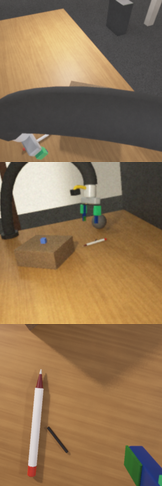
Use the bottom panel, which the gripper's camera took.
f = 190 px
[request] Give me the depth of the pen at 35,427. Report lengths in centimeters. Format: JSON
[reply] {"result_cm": 19.9}
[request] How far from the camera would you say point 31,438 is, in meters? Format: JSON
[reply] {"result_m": 0.201}
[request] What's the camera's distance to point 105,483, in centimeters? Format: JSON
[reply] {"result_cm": 21.6}
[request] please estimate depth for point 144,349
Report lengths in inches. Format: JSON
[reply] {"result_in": 8.1}
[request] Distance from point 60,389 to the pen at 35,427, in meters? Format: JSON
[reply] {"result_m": 0.047}
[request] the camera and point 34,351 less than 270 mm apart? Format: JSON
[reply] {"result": true}
